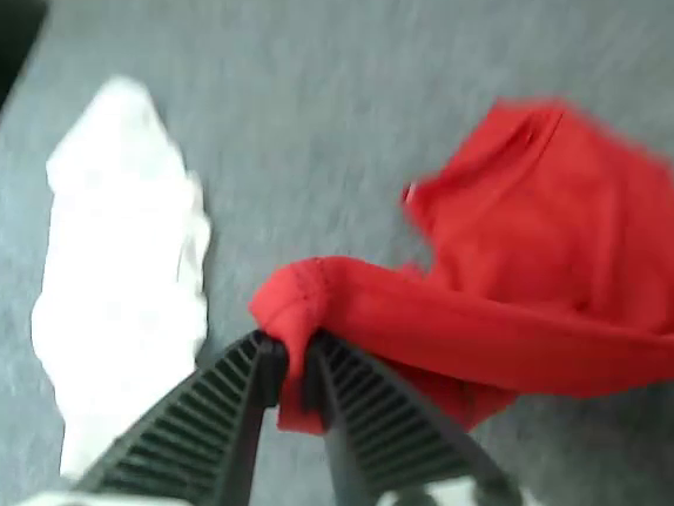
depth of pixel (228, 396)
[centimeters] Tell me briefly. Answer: Pixel (228, 396) has a depth from the camera of 10.4 centimeters.
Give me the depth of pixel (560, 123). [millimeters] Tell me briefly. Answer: Pixel (560, 123) is at a depth of 327 millimeters.
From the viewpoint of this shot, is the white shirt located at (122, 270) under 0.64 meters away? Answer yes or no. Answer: Yes.
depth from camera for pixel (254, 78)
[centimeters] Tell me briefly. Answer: From the lens, pixel (254, 78) is about 44.8 centimeters away.
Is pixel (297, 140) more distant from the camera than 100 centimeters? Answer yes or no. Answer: No.
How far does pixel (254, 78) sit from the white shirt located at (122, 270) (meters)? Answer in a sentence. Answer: The actual distance between the white shirt located at (122, 270) and pixel (254, 78) is close to 0.195 meters.
